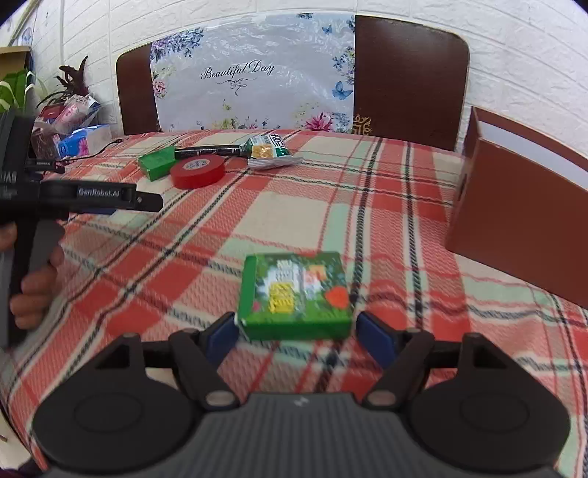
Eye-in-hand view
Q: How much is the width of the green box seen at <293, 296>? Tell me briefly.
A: About 5 cm.
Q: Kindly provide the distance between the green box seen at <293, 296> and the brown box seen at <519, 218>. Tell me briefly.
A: Approximately 17 cm.
